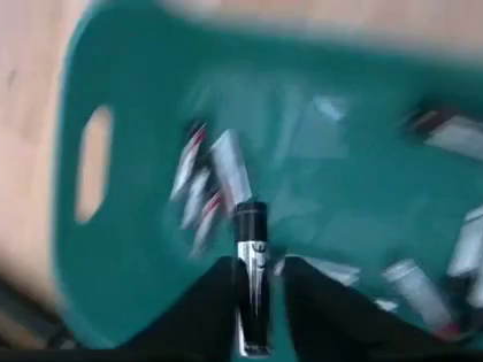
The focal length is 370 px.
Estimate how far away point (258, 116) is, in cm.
19.6
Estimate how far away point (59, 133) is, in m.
0.15
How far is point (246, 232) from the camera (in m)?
0.10
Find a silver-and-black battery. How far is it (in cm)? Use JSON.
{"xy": [250, 212], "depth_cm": 10.5}
